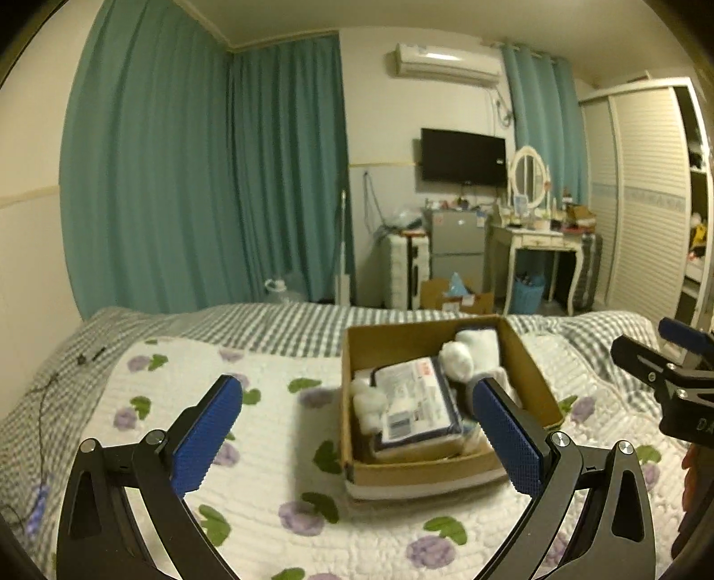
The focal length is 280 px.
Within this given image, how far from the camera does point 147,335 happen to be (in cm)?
46.6

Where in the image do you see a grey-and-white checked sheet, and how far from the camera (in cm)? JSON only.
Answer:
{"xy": [277, 323], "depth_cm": 49.8}

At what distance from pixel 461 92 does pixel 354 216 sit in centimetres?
135.3

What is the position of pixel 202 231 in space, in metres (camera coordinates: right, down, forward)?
(-0.905, -0.353, 1.419)

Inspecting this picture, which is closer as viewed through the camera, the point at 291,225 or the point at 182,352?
the point at 182,352

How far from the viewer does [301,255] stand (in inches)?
83.54

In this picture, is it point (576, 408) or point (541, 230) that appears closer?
point (576, 408)

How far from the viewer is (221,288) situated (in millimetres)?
1626

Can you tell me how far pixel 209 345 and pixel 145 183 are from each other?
1.040 meters

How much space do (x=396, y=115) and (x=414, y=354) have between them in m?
1.980

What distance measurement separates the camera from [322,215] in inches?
80.25

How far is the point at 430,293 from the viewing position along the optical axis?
5.530ft

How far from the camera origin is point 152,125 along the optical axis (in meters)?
0.846

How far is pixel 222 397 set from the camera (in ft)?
0.272

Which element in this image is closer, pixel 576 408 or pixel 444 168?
pixel 576 408

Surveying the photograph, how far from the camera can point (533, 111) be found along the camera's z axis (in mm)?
1548

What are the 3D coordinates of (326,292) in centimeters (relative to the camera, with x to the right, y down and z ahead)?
(-24.3, 2.1, 221.1)

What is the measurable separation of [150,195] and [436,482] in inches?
54.14
